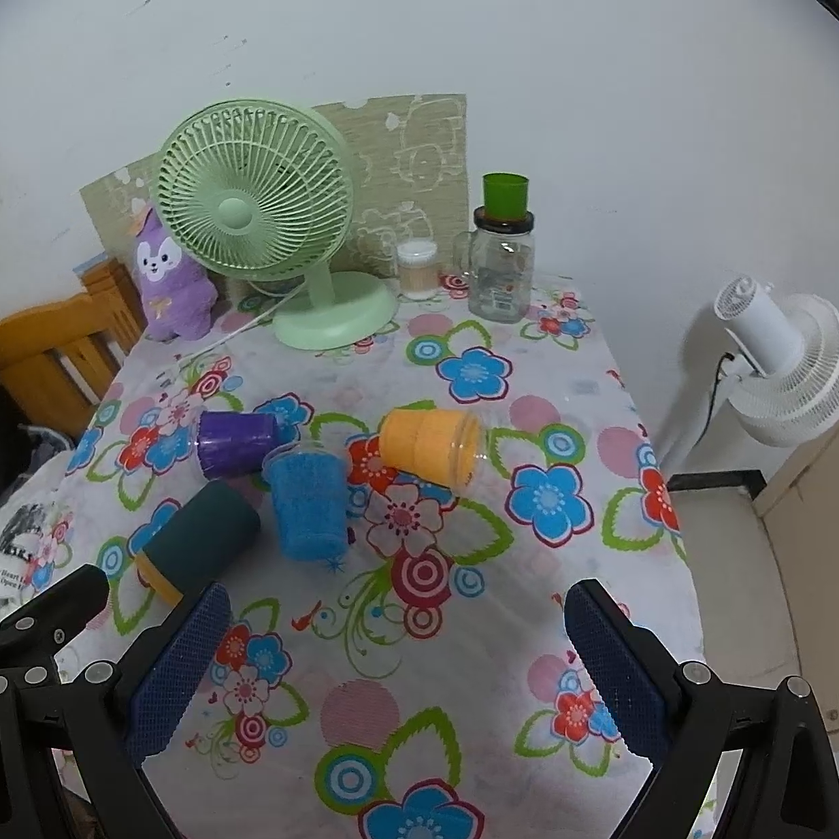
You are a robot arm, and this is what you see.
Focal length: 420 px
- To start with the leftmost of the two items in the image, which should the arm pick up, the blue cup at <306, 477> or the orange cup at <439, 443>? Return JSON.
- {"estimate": "the blue cup"}
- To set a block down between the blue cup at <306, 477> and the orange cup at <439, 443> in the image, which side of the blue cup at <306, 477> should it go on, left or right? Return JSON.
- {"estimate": "right"}
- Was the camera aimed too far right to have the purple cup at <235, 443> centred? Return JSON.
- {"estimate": "yes"}
